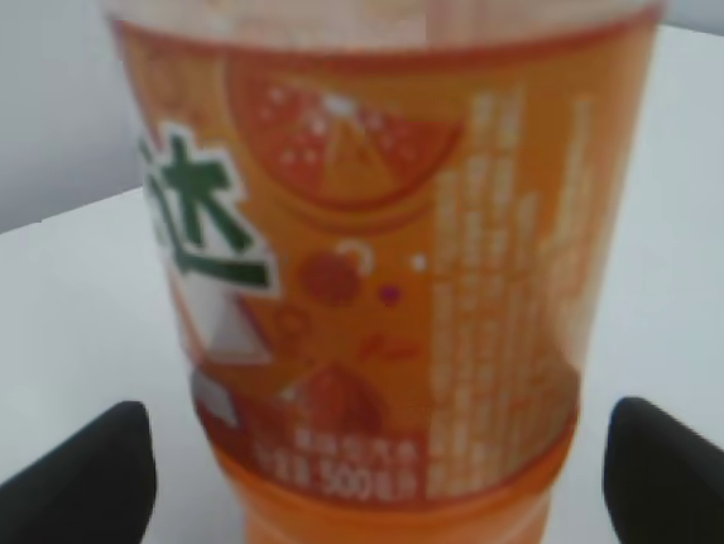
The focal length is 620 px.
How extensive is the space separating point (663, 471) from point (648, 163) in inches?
13.15

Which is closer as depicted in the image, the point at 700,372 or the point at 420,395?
the point at 420,395

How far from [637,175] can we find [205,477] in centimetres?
30.4

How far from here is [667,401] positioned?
9.16 inches

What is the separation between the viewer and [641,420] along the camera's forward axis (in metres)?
0.107

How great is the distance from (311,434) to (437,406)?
0.047 feet

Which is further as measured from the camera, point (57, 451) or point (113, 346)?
point (113, 346)

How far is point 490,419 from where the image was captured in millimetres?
69

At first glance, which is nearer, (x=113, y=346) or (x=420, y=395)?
(x=420, y=395)

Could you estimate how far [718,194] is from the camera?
35.7cm

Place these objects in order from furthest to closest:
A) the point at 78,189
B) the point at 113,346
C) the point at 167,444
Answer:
1. the point at 78,189
2. the point at 113,346
3. the point at 167,444

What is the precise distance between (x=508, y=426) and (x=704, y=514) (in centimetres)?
4.0

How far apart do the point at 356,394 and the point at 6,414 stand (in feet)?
0.735

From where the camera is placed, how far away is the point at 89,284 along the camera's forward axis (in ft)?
1.004

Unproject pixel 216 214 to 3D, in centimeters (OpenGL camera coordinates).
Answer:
(-1.3, 0.5, -5.7)

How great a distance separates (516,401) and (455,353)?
0.013 metres

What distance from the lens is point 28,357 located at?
0.868 ft

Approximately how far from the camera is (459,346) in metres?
0.061

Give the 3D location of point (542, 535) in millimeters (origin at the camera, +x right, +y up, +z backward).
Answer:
(54, -79, -189)

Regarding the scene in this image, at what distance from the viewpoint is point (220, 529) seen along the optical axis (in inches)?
7.74

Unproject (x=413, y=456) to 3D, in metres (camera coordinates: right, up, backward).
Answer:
(0.006, -0.020, -0.069)

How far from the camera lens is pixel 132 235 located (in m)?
0.340

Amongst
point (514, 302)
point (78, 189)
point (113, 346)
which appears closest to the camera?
point (514, 302)
